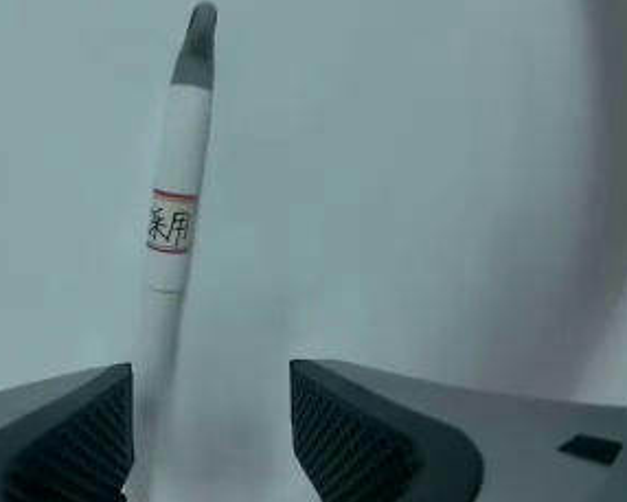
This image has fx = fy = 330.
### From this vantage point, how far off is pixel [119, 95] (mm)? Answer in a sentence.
Pixel [119, 95] has a depth from the camera of 141 mm.

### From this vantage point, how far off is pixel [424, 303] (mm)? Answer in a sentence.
Pixel [424, 303] has a depth from the camera of 273 mm.

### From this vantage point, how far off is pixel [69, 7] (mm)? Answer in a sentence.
Pixel [69, 7] has a depth from the camera of 109 mm.

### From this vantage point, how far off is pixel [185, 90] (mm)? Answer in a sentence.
Pixel [185, 90] has a depth from the camera of 148 mm.

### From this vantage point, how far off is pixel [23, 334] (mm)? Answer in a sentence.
Pixel [23, 334] has a depth from the camera of 170 mm.

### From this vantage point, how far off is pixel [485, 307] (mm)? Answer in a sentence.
Pixel [485, 307] has a depth from the camera of 307 mm.

